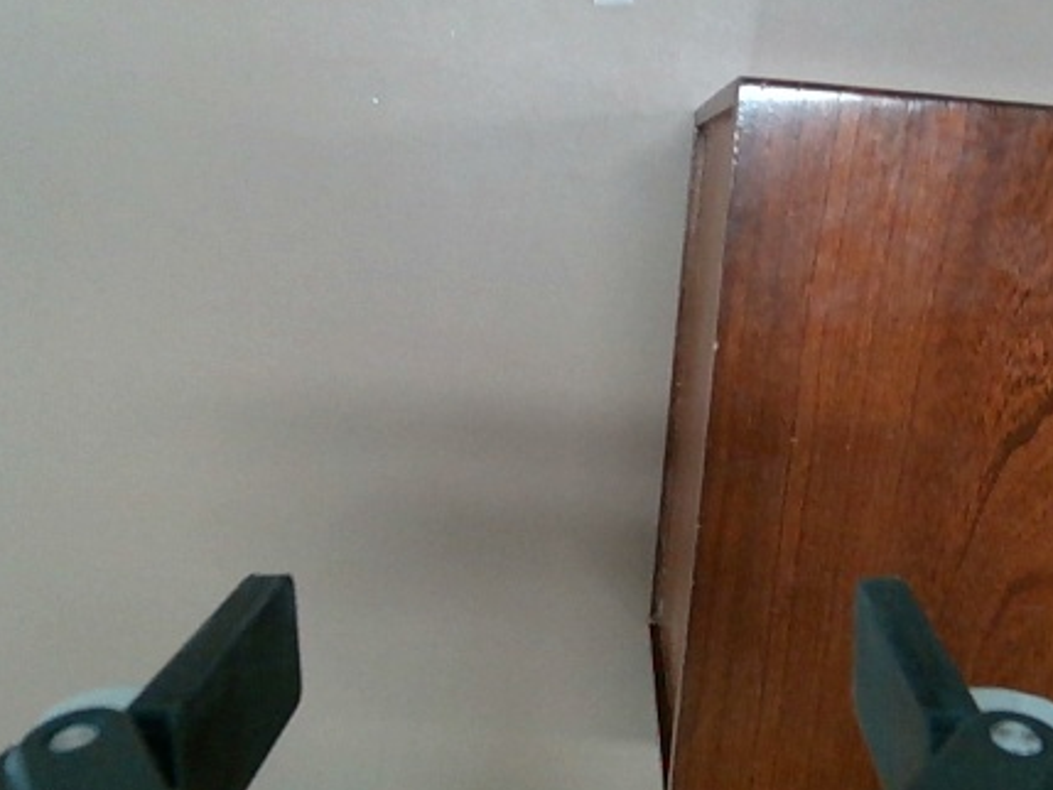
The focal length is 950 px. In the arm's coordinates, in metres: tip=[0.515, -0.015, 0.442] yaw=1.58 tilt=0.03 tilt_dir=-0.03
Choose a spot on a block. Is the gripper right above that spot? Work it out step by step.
Block: pixel (992, 337)
Where the gripper would land: (596, 284)
Gap right in the picture ≈ 0.171 m
Gap up in the picture ≈ 0.001 m
Picture right, in the arm's axes = (cos(yaw), sin(yaw)) = (cos(1.58), sin(1.58)) = (-0.009, 1.000)
Picture up, in the arm's axes = (-sin(yaw), cos(yaw)) = (-1.000, -0.009)
Move = gap right × picture right + gap up × picture up = 0.171 × (-0.009, 1.000) + 0.001 × (-1.000, -0.009) = (-0.003, 0.171) m
Target = tip + move = (0.515, -0.015) + (-0.003, 0.171) = (0.512, 0.156) m
Distance to move = √((-0.003)² + 0.171²) = 0.171 m
Lined up (within 0.02 m)? 0.171 ≥ 0.02, so no
